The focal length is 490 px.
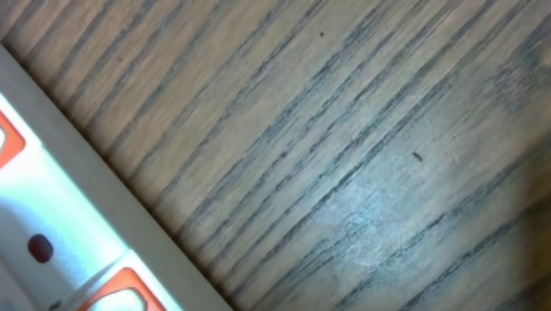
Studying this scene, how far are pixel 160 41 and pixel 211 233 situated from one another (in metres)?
0.05

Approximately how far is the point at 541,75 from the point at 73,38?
0.396ft

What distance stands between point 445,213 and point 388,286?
0.02m

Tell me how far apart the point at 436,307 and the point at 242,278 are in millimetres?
47

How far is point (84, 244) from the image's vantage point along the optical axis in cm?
11.0

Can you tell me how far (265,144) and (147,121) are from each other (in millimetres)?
34

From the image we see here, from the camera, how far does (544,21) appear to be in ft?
0.32

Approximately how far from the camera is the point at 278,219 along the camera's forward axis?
0.12 meters

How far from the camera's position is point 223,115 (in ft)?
0.41

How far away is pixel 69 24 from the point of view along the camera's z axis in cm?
14.4

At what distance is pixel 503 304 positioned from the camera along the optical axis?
0.312ft

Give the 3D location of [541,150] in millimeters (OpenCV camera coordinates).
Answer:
(55, -1, 95)

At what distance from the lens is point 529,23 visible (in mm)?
98

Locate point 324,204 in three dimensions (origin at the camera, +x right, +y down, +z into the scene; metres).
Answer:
(0.012, 0.011, 0.112)

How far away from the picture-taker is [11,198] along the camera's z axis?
116 millimetres

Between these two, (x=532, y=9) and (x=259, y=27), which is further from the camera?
(x=259, y=27)

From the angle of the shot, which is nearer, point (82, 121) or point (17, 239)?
point (17, 239)

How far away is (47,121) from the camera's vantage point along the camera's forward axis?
131 millimetres

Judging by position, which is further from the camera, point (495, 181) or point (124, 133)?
point (124, 133)

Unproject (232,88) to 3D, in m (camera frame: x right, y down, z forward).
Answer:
(-0.010, -0.016, 0.123)

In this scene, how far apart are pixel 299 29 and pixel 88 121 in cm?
6.4
